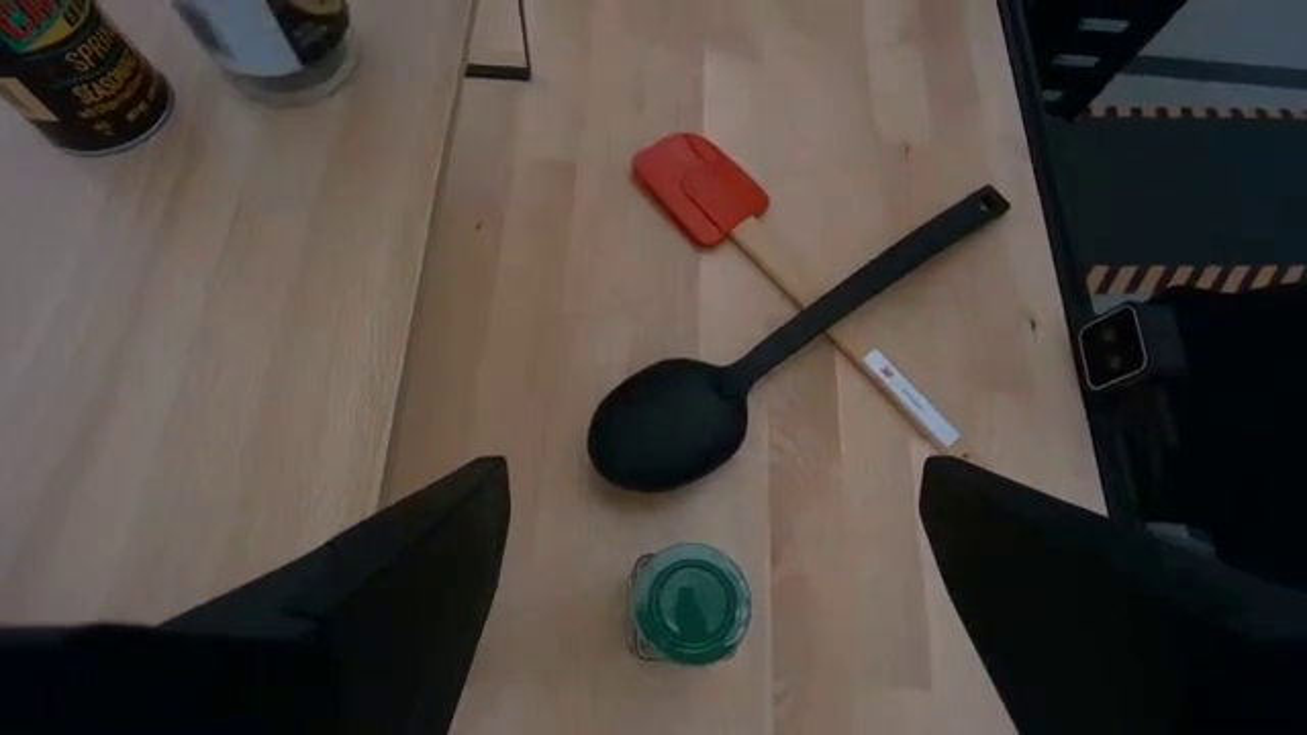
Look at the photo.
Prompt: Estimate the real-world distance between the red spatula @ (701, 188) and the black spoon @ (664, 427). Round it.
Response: ~7 in.

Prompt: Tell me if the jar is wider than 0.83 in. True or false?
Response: True.

